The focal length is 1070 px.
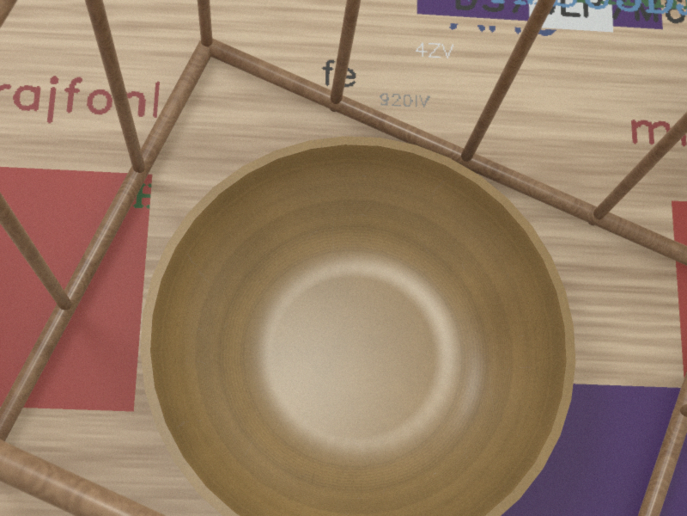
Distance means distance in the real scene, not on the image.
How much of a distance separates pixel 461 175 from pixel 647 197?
0.08m

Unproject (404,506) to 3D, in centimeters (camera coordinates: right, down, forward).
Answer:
(1.9, 7.8, 33.5)

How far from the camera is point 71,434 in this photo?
346 mm

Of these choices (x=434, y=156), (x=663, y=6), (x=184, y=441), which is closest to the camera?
(x=184, y=441)

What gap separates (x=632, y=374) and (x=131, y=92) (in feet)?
0.66

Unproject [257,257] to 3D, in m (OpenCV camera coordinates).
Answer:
(-0.029, 0.000, 0.359)

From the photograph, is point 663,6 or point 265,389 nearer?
point 265,389

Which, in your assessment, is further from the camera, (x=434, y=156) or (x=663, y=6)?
(x=663, y=6)

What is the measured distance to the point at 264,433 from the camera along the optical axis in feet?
1.13

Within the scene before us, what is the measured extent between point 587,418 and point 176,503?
14.0 centimetres

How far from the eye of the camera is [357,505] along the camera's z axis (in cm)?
33.6

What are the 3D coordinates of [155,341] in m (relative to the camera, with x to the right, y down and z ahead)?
(-0.058, 0.026, 0.328)

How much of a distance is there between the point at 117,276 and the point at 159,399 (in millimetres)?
58

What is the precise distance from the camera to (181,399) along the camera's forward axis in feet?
1.09

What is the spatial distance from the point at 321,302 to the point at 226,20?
0.11 metres

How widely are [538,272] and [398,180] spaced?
0.06 meters

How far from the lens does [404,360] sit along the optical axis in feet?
1.17

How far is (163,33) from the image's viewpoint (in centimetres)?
38.9

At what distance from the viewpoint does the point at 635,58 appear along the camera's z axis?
0.40m

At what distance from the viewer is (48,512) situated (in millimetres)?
338

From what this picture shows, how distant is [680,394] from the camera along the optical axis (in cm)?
36.1

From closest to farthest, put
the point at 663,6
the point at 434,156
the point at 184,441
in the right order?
the point at 184,441
the point at 434,156
the point at 663,6
